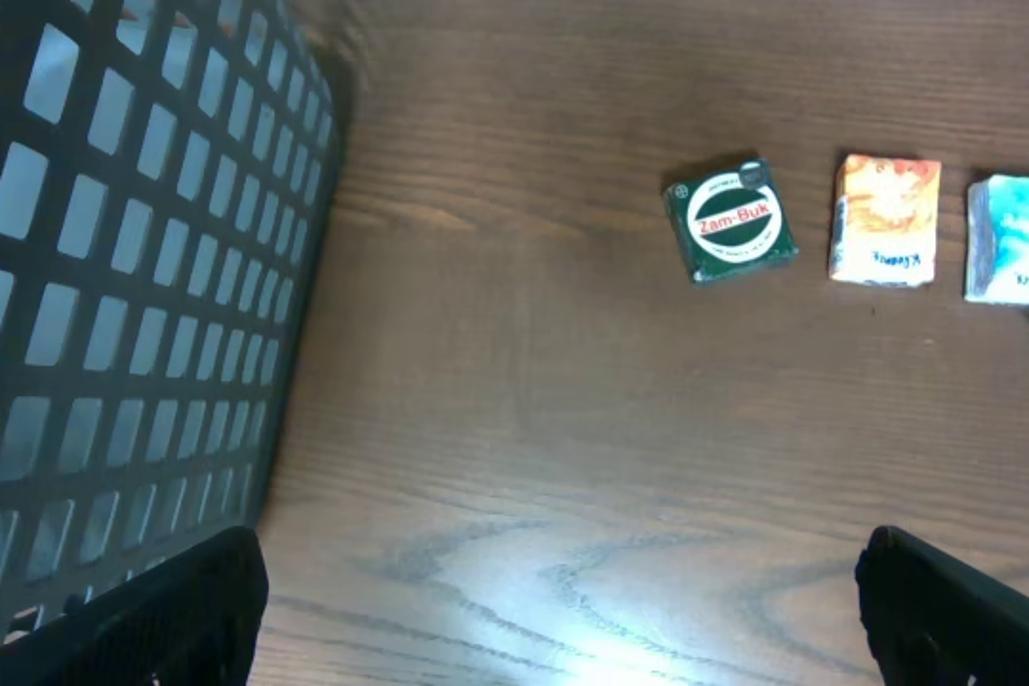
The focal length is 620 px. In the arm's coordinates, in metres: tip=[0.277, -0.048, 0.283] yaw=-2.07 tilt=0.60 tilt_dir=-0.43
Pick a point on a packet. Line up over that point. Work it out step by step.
Packet: pixel (883, 248)
Going straight down, the gripper lands at: (574, 468)
Offset right in the image ≈ 0.182 m
Offset up in the image ≈ 0.130 m
Image right, in the arm's axes = (cos(yaw), sin(yaw)) = (cos(-2.07), sin(-2.07)) = (-0.479, -0.878)
Image up, in the arm's axes = (-sin(yaw), cos(yaw)) = (0.878, -0.479)
Move = offset right · image right + offset up · image up = 0.182 · (-0.479, -0.878) + 0.130 · (0.878, -0.479) = (0.027, -0.222) m
New position = tip + move = (0.277, -0.048) + (0.027, -0.222) = (0.304, -0.270) m
Distance to move = √(0.027² + (-0.222)²) = 0.224 m
Lined up before moving (within 0.02 m)? 0.224 ≥ 0.02, so no
